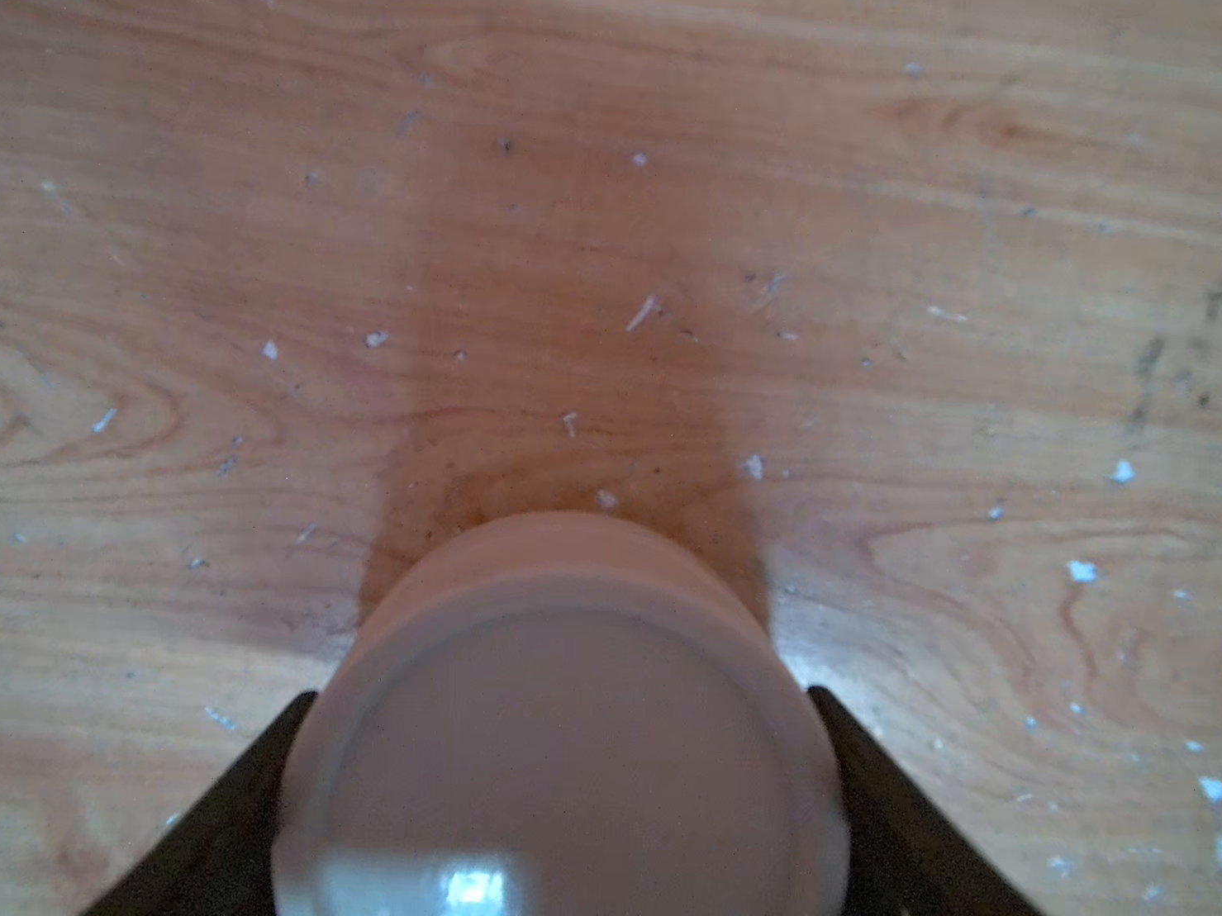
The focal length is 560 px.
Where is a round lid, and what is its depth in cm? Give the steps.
Pixel: (568, 748)
Opposite edges: (297, 739), (826, 739)
Apparent size = 826 - 297 = 529 px
Actual size ≈ 6.7 cm
Distance from the camera = focal length · actual size / apparent size = 560 · 6.7 / 529 = 7.1 cm
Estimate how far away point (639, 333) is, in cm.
9.6
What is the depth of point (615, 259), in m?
0.094
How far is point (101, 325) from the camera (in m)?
0.098
